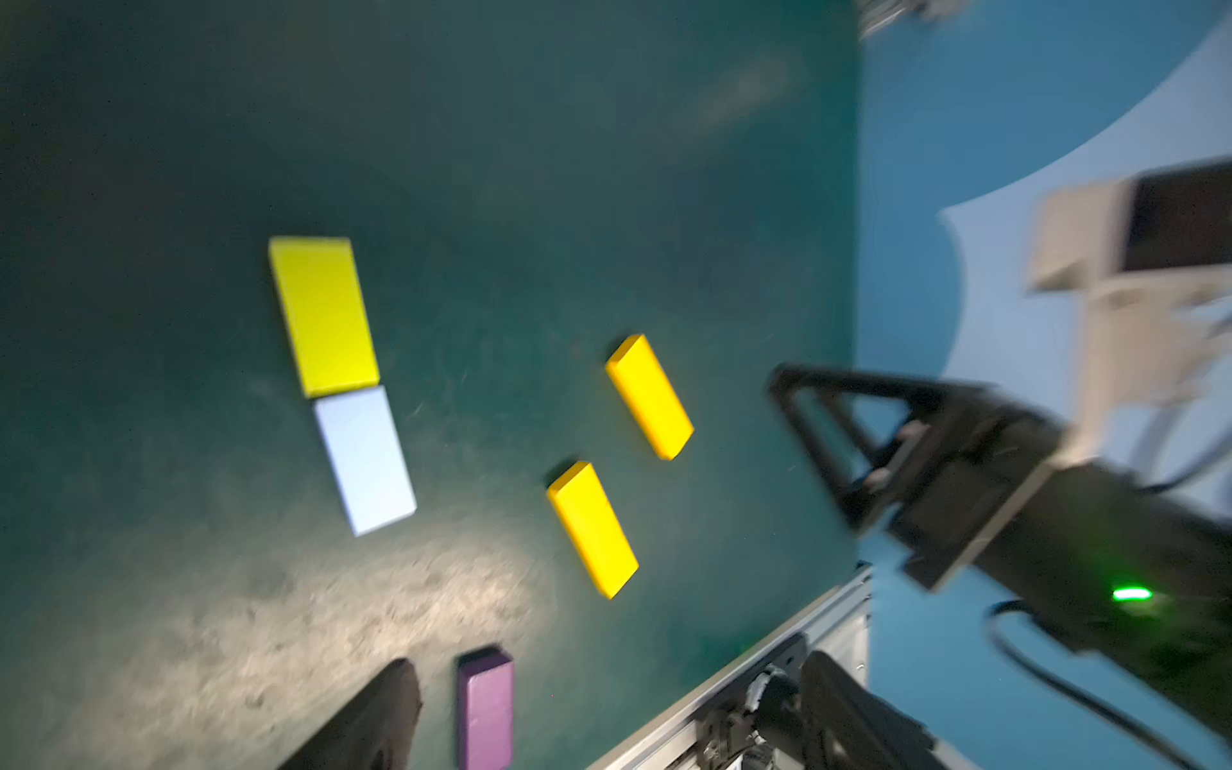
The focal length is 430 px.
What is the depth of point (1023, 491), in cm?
15.2
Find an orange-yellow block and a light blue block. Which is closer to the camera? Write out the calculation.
Orange-yellow block: pixel (575, 493), depth: about 27.9 cm
Light blue block: pixel (353, 415), depth: about 19.4 cm
Depths: 19.4 < 27.9
Closer to the camera: light blue block
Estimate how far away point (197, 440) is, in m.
0.173
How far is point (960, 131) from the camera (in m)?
0.487
